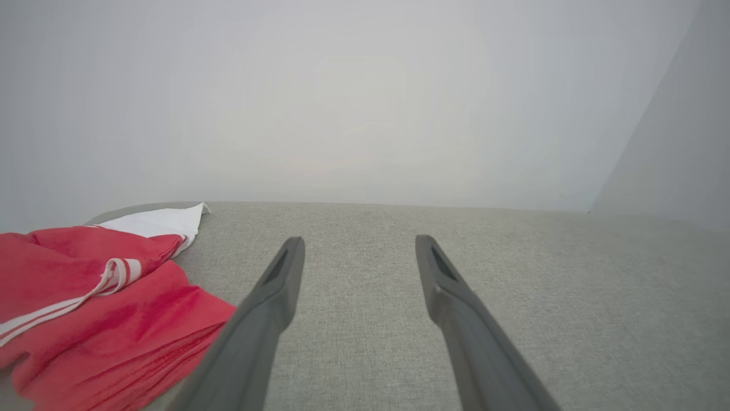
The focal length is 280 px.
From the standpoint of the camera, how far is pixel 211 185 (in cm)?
55.7

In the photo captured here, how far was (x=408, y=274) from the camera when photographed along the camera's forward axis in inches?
11.24

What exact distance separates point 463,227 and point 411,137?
0.808ft

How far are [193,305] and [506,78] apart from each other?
23.22 inches

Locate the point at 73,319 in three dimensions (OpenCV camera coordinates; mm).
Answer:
(-199, 83, 183)

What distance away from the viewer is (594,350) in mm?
225

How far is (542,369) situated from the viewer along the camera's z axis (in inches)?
8.28

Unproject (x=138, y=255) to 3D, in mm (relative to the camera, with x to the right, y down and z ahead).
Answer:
(-194, 49, 237)

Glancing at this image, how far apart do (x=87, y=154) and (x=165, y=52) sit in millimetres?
260

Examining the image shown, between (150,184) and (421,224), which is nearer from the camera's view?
(421,224)

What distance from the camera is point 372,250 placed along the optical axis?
12.48 inches

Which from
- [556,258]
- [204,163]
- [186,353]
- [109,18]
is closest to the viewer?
[186,353]

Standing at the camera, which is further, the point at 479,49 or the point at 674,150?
the point at 674,150

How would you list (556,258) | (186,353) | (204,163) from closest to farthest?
(186,353) → (556,258) → (204,163)

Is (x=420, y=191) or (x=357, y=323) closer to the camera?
(x=357, y=323)

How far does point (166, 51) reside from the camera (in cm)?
43.5

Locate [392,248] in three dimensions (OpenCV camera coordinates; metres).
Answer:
(0.033, 0.057, 0.322)

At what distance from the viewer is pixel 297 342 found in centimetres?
21.8

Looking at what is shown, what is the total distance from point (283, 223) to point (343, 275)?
0.412 feet

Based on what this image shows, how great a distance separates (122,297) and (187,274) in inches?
2.87

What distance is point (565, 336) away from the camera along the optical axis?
0.235m

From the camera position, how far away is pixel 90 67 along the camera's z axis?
0.433 metres

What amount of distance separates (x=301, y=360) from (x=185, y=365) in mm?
80
